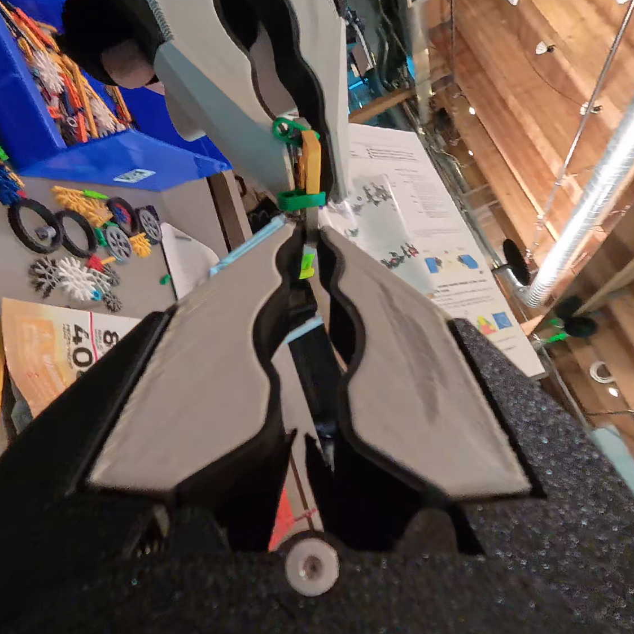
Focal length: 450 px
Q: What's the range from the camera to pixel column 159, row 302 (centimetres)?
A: Somewhere near 49 centimetres.
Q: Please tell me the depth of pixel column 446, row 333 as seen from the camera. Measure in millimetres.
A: Around 92 millimetres.
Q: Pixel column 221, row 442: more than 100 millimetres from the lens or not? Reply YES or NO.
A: NO
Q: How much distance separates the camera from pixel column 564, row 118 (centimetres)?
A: 472 centimetres or so.
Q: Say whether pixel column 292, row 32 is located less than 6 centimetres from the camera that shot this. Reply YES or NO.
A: NO
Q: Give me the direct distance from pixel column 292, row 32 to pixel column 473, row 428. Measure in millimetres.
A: It comes to 133 millimetres.
